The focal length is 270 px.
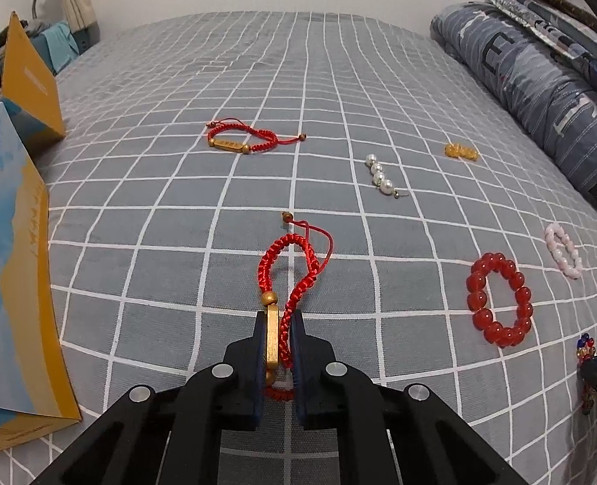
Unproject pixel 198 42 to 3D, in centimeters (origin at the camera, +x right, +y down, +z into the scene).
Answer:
(-26.9, -58.1, 56.4)

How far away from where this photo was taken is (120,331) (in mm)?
120

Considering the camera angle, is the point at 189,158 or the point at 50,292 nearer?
the point at 50,292

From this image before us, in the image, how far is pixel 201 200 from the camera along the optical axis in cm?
18.1

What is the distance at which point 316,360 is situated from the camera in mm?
78

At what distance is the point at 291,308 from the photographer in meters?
0.121

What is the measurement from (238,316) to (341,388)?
0.081m

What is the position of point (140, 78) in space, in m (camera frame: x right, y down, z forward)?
(-0.316, -0.349, 0.404)

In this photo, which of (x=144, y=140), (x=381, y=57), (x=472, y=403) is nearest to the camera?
(x=472, y=403)

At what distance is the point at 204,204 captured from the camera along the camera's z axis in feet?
0.587

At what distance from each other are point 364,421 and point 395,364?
0.086 m

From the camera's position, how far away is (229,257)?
0.154m

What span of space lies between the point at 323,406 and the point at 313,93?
1.242ft

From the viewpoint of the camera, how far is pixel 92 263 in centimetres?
14.1

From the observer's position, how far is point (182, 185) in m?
0.191

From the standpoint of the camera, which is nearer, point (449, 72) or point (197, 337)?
point (197, 337)

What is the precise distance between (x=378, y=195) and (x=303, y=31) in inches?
28.99

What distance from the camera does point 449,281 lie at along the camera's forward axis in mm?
158

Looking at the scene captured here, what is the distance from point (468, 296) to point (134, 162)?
29.9 cm

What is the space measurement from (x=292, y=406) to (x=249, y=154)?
19.7cm

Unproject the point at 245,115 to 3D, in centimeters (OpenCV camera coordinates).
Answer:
(-5.9, -14.7, 27.8)

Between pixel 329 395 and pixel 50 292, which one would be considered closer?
pixel 329 395

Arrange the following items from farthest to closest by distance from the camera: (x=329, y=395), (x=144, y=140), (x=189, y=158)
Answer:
(x=144, y=140) → (x=189, y=158) → (x=329, y=395)
